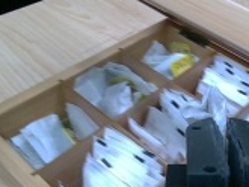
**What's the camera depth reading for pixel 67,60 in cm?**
45.4 centimetres

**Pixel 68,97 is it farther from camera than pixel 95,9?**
no

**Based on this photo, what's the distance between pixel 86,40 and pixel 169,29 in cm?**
15.2 centimetres

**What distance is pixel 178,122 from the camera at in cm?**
26.8 centimetres

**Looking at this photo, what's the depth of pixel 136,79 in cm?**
31.1 centimetres

